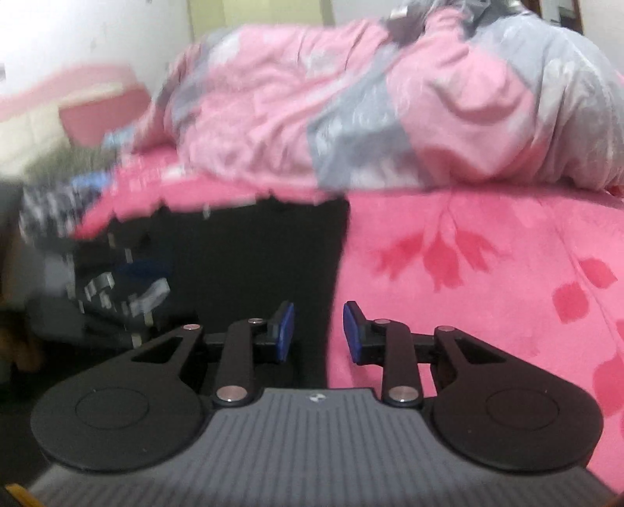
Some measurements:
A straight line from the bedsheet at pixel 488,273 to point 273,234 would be 16.4 cm long.
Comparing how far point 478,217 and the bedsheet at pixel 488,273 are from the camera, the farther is point 478,217.
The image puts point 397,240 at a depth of 22.3 cm.
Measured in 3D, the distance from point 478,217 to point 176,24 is 212.0 cm.
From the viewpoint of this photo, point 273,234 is 22.5 cm away.
